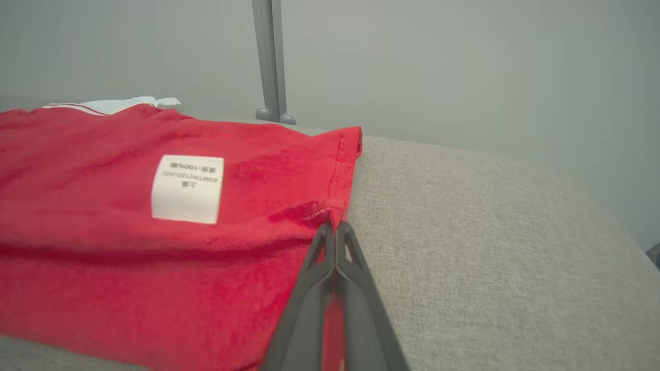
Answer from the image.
measured depth of point x=258, y=24: 49.9 cm
true distance point x=258, y=24 to point x=45, y=192: 48.1 cm
point x=45, y=192 depth (from camera): 18.0 cm
foreground pick, point x=111, y=80 vs point x=352, y=145: point x=352, y=145
